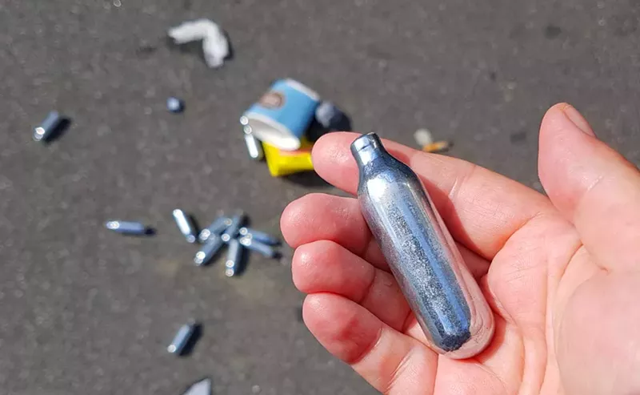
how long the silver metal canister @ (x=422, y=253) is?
approx. 6.4 centimetres
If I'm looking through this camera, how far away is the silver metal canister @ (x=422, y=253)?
approx. 25.3 centimetres
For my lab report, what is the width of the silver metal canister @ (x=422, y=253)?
approx. 1.8 centimetres
